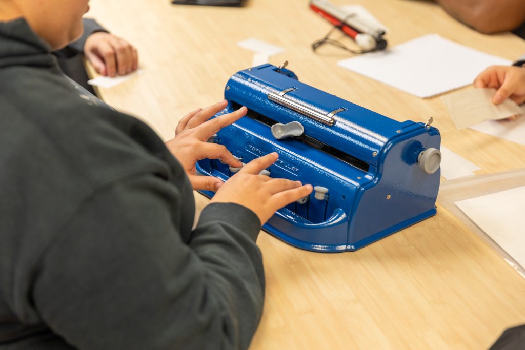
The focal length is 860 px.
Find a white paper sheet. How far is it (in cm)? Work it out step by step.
Location: (424, 65)
Opposite edges: (337, 64), (509, 62)
Span in pixels = sqrt((509 - 337)^2 + (64 - 62)^2) = 172 px
Actual span ≈ 36.4 cm
Distance = focal length * actual span / span in pixels = 860 * 36.4 / 172 = 182.0 cm
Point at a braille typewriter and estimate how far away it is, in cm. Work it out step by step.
Location: (331, 160)
Opposite edges: (226, 108), (434, 213)
Span in pixels = sqrt((434 - 226)^2 + (213 - 108)^2) = 233 px
Actual span ≈ 35.0 cm
Distance = focal length * actual span / span in pixels = 860 * 35.0 / 233 = 129.2 cm
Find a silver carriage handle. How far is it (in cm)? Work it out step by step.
Location: (303, 108)
Opposite edges: (267, 94), (335, 121)
Span in pixels = sqrt((335 - 267)^2 + (121 - 94)^2) = 73 px
Actual span ≈ 11.2 cm
Distance = focal length * actual span / span in pixels = 860 * 11.2 / 73 = 131.9 cm
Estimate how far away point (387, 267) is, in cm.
124.7
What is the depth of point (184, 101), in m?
1.655
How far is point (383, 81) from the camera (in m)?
1.742
